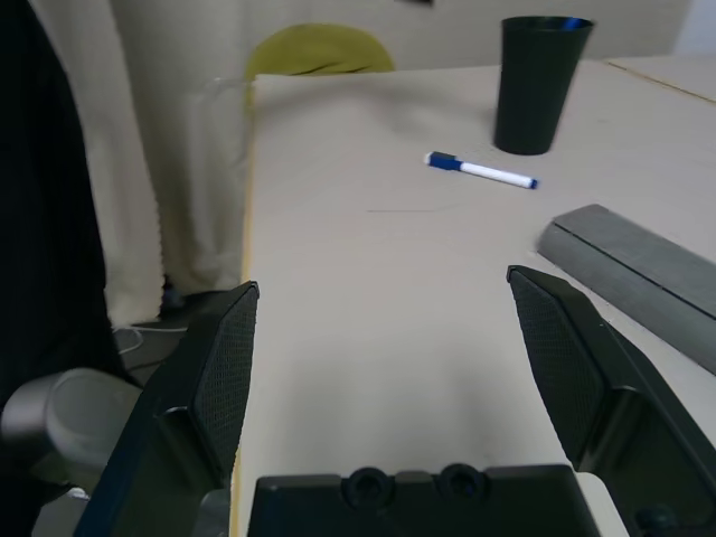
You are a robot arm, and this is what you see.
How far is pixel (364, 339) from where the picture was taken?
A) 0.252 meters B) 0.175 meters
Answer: A
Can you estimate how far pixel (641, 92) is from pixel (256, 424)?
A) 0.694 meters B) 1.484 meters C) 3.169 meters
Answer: A
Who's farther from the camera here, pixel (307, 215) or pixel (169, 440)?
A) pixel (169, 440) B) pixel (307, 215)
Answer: B
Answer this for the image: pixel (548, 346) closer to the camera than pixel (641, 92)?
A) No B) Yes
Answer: B
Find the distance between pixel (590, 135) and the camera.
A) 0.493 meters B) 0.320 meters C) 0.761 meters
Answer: A
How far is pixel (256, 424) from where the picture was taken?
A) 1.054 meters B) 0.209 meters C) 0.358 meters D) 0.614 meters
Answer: B
